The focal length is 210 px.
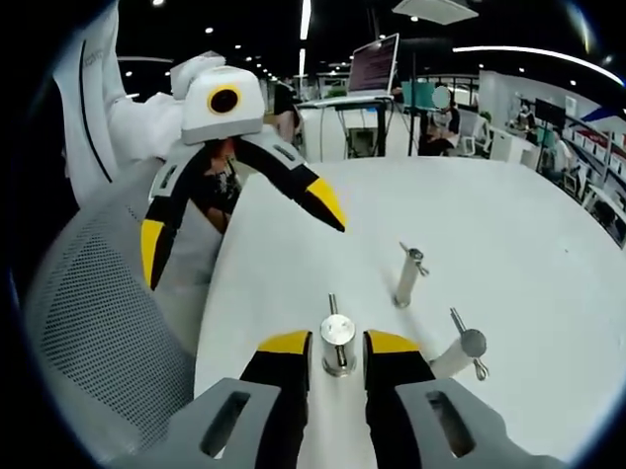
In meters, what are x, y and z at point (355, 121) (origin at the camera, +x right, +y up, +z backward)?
(0.409, 1.133, -1.859)

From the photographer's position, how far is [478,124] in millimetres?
1839

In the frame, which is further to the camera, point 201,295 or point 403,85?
point 403,85

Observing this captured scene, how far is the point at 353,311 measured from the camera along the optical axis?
0.181m

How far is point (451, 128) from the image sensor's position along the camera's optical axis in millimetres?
1670

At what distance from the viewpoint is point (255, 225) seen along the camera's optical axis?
0.319 metres

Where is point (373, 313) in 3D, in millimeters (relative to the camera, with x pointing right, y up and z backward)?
(54, -72, -176)

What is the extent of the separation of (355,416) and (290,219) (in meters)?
0.270

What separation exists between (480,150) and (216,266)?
347.1 centimetres

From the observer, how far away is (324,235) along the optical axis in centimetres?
27.9

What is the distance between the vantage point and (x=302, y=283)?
0.709 feet

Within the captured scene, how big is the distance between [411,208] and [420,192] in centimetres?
7.7

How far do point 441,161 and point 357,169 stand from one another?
28.3 centimetres

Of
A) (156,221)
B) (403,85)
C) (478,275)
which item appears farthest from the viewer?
(403,85)

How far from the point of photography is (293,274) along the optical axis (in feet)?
0.746

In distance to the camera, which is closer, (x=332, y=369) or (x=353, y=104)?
(x=332, y=369)

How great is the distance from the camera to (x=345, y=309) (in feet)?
0.605

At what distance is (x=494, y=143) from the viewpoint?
6.520 ft

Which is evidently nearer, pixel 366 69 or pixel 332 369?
pixel 332 369

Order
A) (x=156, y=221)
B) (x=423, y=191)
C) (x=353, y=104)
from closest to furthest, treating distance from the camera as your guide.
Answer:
(x=156, y=221) → (x=423, y=191) → (x=353, y=104)

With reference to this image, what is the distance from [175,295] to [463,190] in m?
0.531

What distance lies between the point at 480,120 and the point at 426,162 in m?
2.680

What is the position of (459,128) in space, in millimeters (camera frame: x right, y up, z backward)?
(1581, 1188, -1677)
